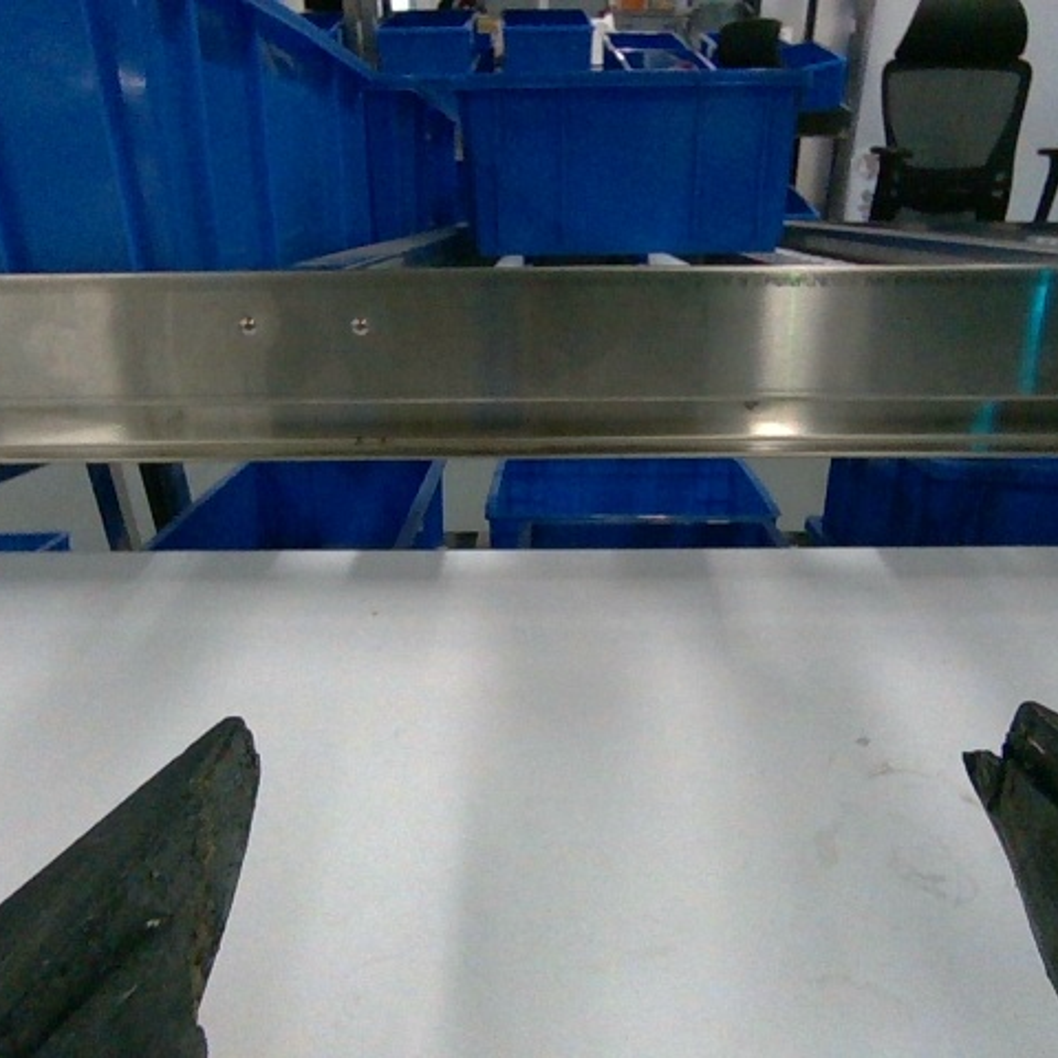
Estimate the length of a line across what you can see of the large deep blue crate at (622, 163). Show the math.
True size ≈ 33.2 cm
Edge pixels: (468, 163), (790, 163)
Size in the image = 790 - 468 = 322 px
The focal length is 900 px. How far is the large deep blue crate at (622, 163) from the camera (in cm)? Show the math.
Depth = focal length * true size / size in the image = 900 * 33.2 / 322 = 92.8 cm
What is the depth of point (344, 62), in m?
0.708
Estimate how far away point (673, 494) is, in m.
1.575
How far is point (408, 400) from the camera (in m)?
0.477
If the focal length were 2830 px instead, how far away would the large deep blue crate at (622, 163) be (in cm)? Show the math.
Depth = focal length * true size / size in the image = 2830 * 33.2 / 322 = 291.8 cm
